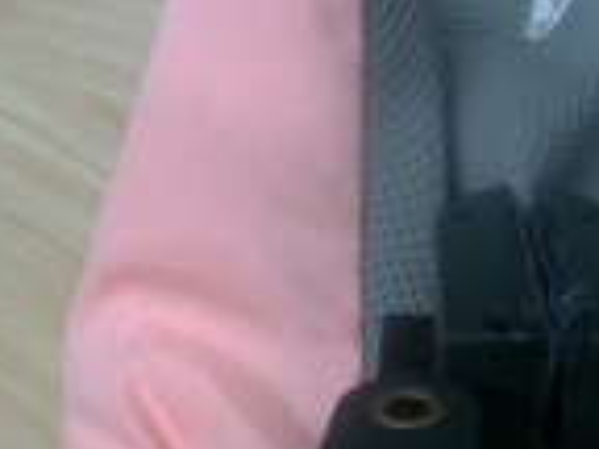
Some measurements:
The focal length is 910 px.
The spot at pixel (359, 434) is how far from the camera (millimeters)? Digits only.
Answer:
68
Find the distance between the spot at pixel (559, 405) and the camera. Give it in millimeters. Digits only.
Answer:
79
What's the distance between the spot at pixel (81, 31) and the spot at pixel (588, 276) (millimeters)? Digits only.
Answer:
215
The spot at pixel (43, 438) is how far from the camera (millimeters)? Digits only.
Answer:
208
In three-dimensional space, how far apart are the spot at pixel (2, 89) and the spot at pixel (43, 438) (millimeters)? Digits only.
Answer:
107
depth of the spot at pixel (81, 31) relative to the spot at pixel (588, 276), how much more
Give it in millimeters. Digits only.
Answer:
186
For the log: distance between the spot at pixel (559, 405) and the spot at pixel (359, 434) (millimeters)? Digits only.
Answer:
21
